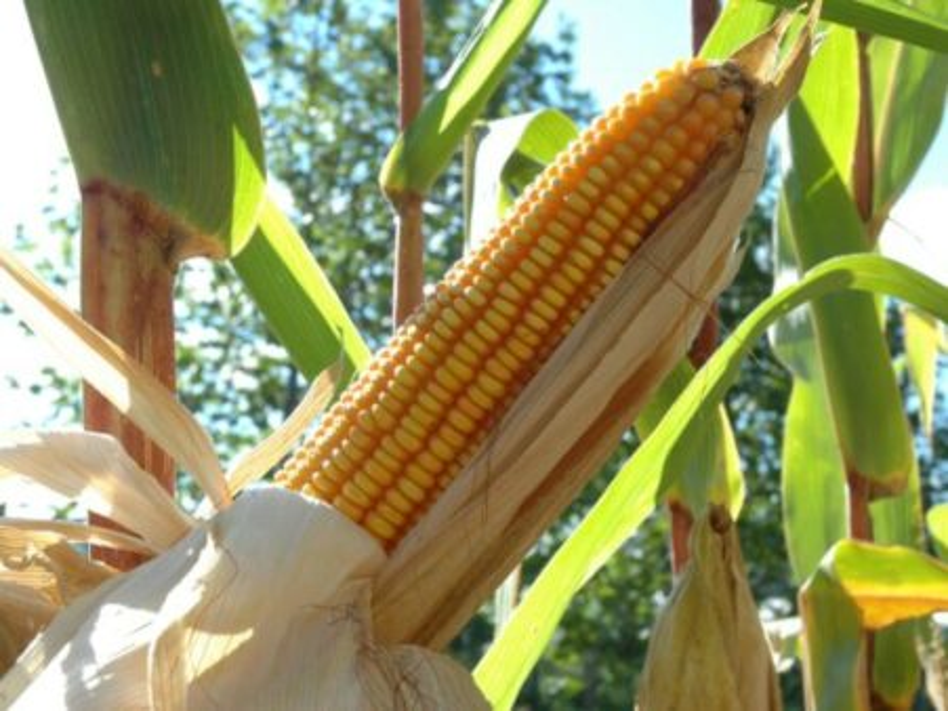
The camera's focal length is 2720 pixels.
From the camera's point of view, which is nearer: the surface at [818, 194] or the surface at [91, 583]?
The surface at [91, 583].
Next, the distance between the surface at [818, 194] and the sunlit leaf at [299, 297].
0.29 m.
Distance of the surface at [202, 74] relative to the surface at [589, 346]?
0.22 m.
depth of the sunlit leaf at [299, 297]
1.36 m.
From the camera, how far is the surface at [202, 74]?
1.21 m.
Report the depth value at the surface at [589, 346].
1.12 m.
